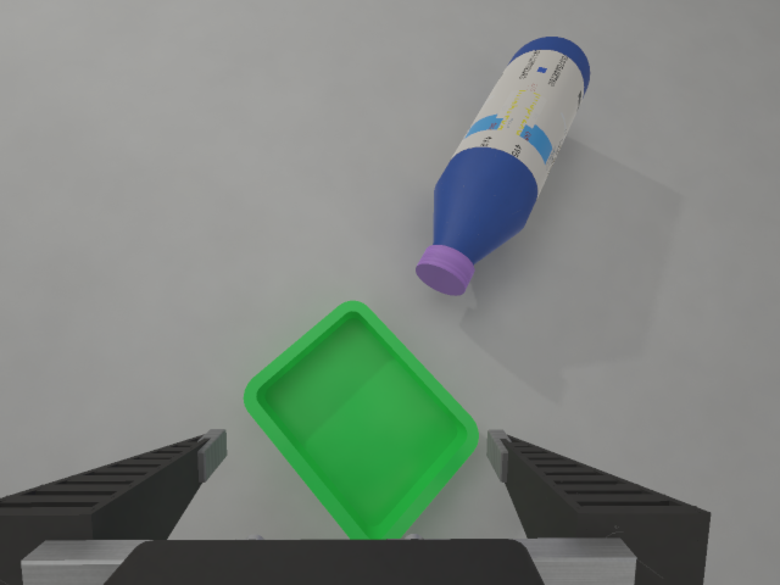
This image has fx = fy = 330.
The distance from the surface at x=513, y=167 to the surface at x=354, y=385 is 15cm.
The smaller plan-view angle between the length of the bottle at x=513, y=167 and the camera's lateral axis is 61°.
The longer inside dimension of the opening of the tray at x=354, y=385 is 9cm.
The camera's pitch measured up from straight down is 19°.
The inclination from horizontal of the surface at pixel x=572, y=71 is 22°.
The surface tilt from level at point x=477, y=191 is 28°.
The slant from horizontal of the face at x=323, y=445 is 0°.
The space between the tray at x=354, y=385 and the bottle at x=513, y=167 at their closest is 3cm.
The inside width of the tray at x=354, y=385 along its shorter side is 7cm.
